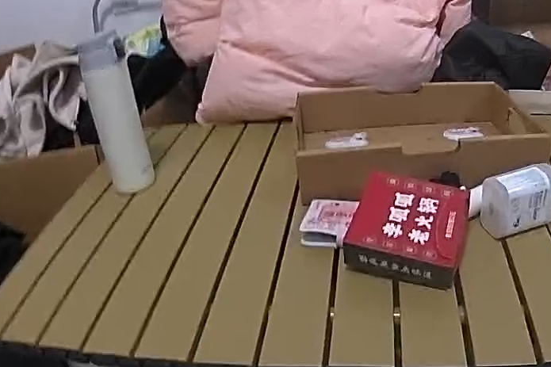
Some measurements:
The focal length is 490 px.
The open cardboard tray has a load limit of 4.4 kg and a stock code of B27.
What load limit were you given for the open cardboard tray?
The open cardboard tray's load limit is 4.4 kg.
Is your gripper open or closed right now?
I can't tell, because my gripper isn't visible in this picture.
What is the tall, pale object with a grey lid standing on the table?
It is a drink bottle with a grey lid.
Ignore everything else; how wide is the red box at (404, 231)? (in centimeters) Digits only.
11.0
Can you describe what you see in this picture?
I see a slatted table holding several items, including boxes and bottles, with a puffy pink item and some fabric behind it.
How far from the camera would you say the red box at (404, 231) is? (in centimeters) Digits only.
45.7
